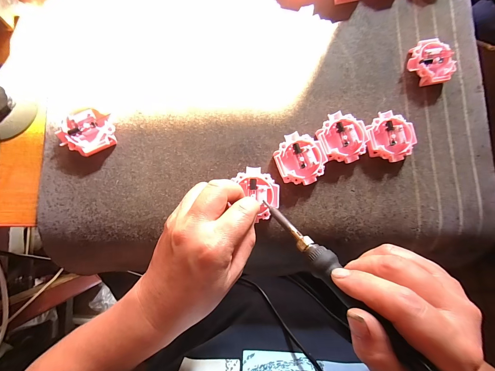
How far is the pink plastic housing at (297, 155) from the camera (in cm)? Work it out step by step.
Edge pixels: (274, 158), (327, 158)
Real size ≈ 5.7 cm
Apparent size = 327 - 274 = 53 px
Focal length ≈ 240 px
Distance = focal length * real size / apparent size = 240 * 5.7 / 53 = 25.8 cm
